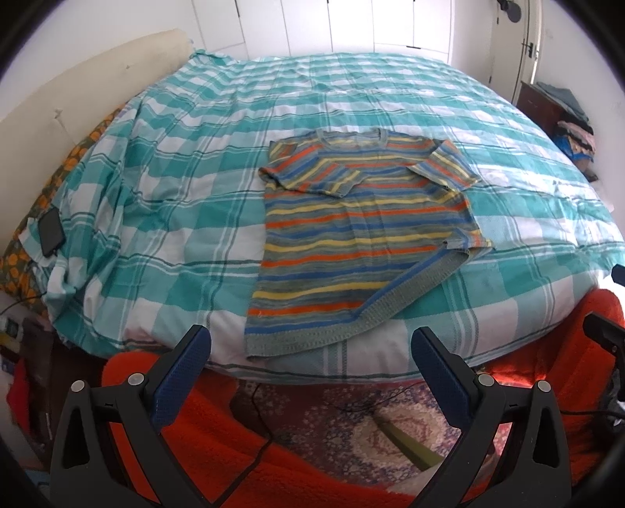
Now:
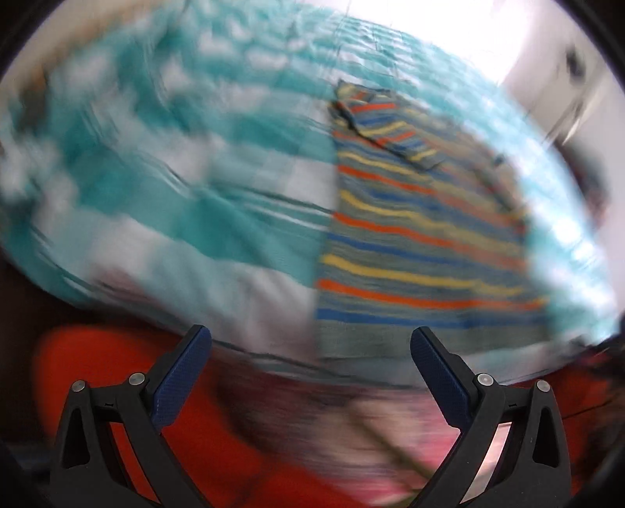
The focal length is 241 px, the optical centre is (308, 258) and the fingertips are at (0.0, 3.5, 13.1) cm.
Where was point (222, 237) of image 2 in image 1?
[194, 297]
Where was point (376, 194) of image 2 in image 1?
[294, 236]
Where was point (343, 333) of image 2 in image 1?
[262, 341]
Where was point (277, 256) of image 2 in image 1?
[224, 301]
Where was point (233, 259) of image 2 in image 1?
[203, 309]
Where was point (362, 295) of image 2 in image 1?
[277, 313]
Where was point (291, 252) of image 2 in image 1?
[234, 297]
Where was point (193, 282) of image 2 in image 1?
[179, 326]
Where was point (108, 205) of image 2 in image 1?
[125, 291]
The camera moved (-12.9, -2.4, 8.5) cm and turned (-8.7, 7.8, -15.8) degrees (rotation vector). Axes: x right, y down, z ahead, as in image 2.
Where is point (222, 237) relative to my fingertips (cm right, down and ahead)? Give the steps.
In image 1: (194, 297)
Lens distortion: too large to triangulate
Depth ~ 20.2 cm
Right of the camera ~ -7.5 cm
Down from the camera ~ -1.8 cm
From the fingertips = (right, down, depth) - fingertips = (-7.5, -1.8, 20.2) - (0.0, 3.5, 13.1) = (-7.5, -5.3, 7.1) cm
Between the fingers? no
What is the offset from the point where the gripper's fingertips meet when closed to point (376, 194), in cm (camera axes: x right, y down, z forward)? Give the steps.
In image 1: (294, 236)
Lens distortion: small
Corrected for the turn = (294, 236) rotated by (8.7, -7.8, 15.8) degrees = (272, 190)
Shift in x = 272 - 376 = -104 px
Pixels from centre = 272 - 308 = -36 px
Depth = (focal length * move right - pixels from centre * move ahead) / shift = (241 * (-12.9) - (-36) * 8.5) / (-104) = (-3108.9 - (-306)) / (-104) = -2802.9 / (-104) = 27.0 cm
Right of the camera ~ 8.0 cm
Down from the camera ~ -7.5 cm
From the fingertips = (right, down, depth) - fingertips = (8.0, -7.5, 27.0) - (0.0, 3.5, 13.1) = (8.0, -11.0, 13.9) cm
Between the fingers? no
